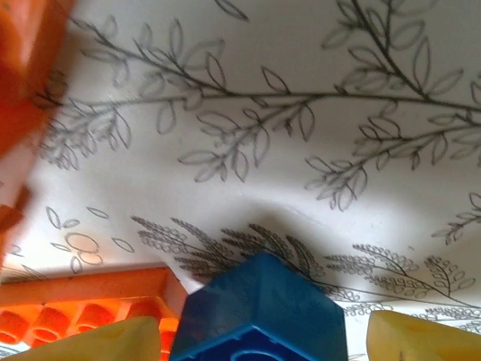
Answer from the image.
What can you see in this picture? A blue toy block sits between two yellow gripper fingertips, with orange toy bricks nearby on a white surface printed with dark leafy branches.
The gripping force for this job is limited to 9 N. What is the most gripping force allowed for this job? The gripping force is limited to 9 N.
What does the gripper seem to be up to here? It seems to be picking up or placing a toy building block.
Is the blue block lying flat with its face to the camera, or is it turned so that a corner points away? It is turned so that a corner points up toward the middle of the picture.
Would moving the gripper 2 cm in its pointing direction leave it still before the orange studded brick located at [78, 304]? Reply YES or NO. NO
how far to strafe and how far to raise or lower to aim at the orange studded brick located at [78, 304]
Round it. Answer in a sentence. Lining up the fingers on the orange studded brick located at [78, 304] means moving them 5 cm to the left and 0 cm up.
